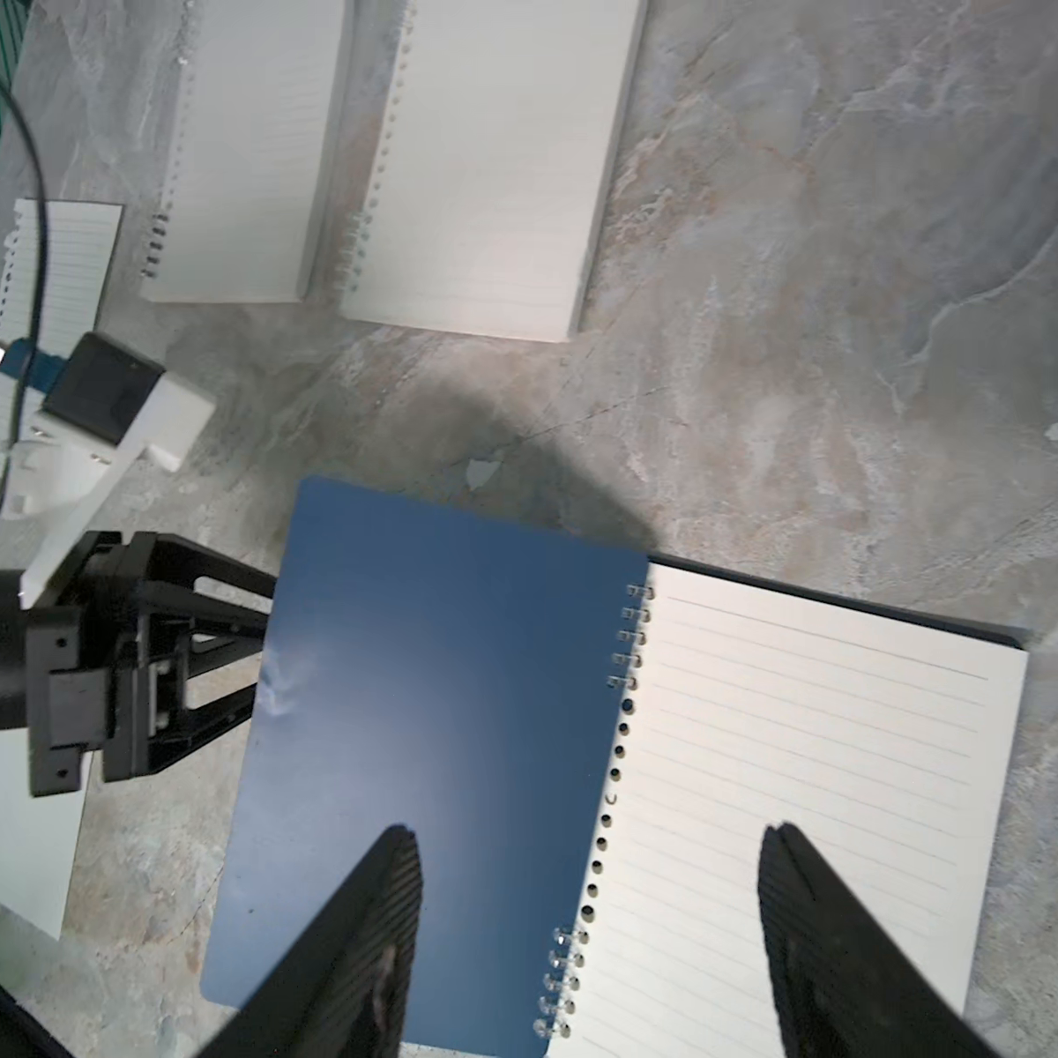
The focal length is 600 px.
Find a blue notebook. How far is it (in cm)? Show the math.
Location: (540, 696)
Edges: (249, 736), (983, 888)
Apparent span = √((983 − 249)² + (888 − 736)²) = 750 px
Real span ≈ 29.2 cm
Depth = focal length × real span ÷ apparent span = 600 × 29.2 ÷ 750 = 23.4 cm
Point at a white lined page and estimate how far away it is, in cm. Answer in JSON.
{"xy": [823, 718], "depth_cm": 24.2}
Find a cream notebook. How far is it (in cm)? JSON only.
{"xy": [470, 248], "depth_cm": 31.6}
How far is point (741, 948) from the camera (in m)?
0.244
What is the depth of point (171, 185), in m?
0.415
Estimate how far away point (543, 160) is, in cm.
31.0
